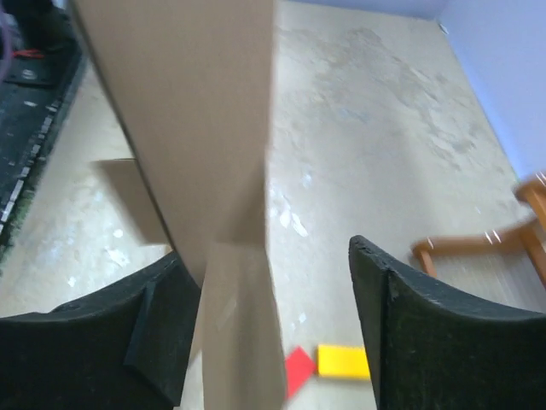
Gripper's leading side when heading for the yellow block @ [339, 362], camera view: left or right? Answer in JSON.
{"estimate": "right"}
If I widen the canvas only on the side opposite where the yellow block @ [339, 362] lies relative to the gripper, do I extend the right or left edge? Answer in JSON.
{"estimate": "left"}
